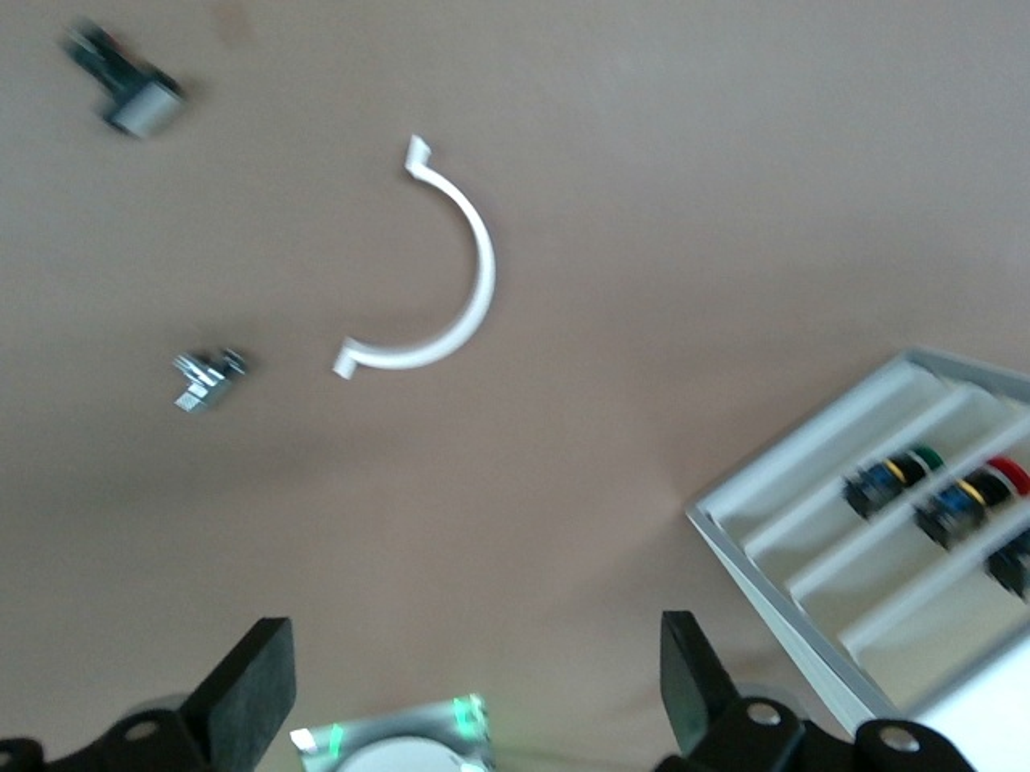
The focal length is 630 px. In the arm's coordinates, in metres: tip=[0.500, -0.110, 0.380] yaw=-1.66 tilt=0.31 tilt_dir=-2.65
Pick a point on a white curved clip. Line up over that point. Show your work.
White curved clip: at (388, 357)
Spot straight below the gripper: (424, 313)
Offset right in the picture ≈ -0.032 m
Offset up in the picture ≈ -0.033 m
Picture right, in the arm's axes = (cos(yaw), sin(yaw)) = (cos(-1.66), sin(-1.66)) = (-0.089, -0.996)
Picture up, in the arm's axes = (-sin(yaw), cos(yaw)) = (0.996, -0.089)
Move = offset right × picture right + offset up × picture up = -0.032 × (-0.089, -0.996) + (-0.033) × (0.996, -0.089) = (-0.030, 0.035) m
Goal = tip + move = (0.500, -0.110) + (-0.030, 0.035) = (0.470, -0.075) m
Length of the move = √((-0.030)² + 0.035²) = 0.046 m
Already lined up (within 0.02 m)? 0.046 ≥ 0.02, so no
